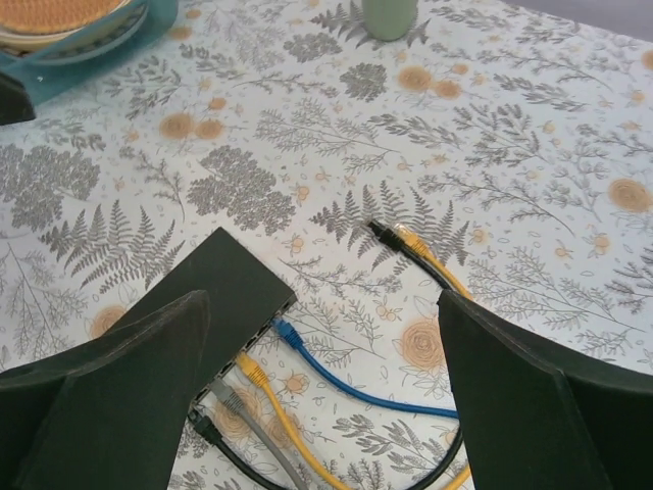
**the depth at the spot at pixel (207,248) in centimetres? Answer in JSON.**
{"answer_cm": 37.3}

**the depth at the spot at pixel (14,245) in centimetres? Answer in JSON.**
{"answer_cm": 41.4}

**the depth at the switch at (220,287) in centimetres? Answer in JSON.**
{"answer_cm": 35.7}

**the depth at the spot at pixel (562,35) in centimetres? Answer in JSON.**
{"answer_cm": 49.7}

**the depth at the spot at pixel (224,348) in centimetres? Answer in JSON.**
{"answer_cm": 33.5}

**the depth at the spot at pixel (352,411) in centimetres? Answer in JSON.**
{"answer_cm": 33.4}

